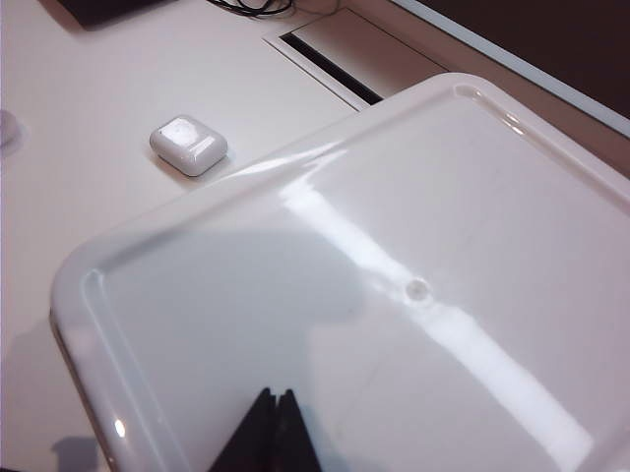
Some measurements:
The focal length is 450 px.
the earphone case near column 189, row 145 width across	5.3 cm.
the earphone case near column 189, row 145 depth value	34.7 cm.
